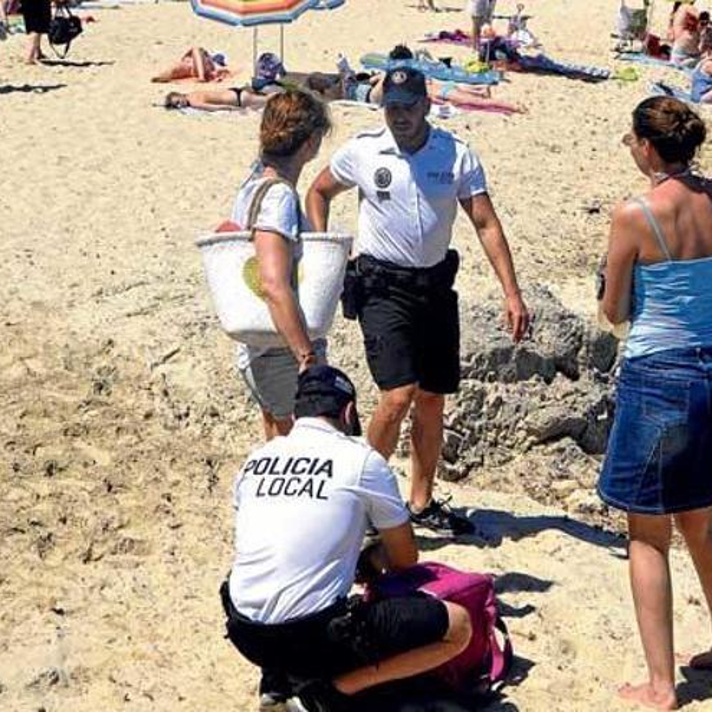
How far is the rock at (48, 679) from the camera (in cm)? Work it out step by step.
Edge pixels: (26, 685), (65, 673)
Actual span ≈ 12.4 cm
Apparent span = √((65 − 26)² + (685 − 673)²) = 41 px
Focal length ≈ 1600 px
Distance = focal length × actual span ÷ apparent span = 1600 × 12.4 ÷ 41 = 483.9 cm
